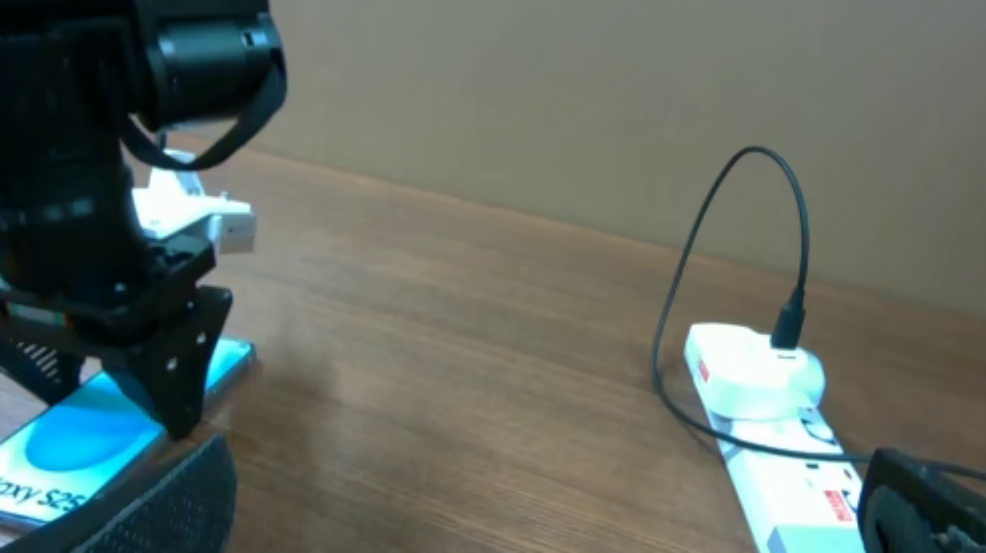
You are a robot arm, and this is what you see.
Is it left or right that the white power strip at pixel 798,493 needs to move in order to be horizontally centred in the image?
A: right
B: left

B: left

With the phone at pixel 77,449 as the reference, is the white power strip at pixel 798,493 to its left or right in the image?
A: right
B: left

A: right

Approaching the white power strip at pixel 798,493: gripper down or up in the image?
A: down
B: up

A: down

